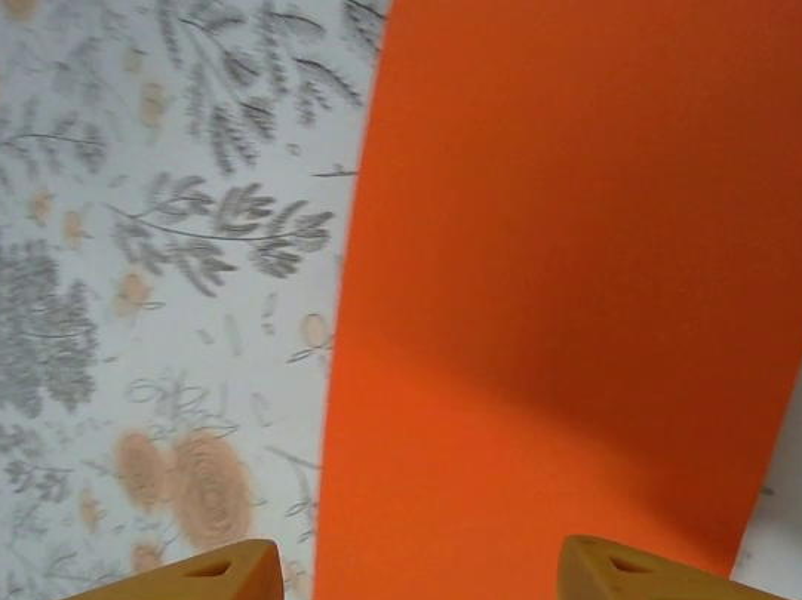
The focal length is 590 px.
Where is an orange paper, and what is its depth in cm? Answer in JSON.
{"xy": [608, 185], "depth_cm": 10.8}
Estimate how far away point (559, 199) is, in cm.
11.3
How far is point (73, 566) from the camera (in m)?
0.262
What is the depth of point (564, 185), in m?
0.113
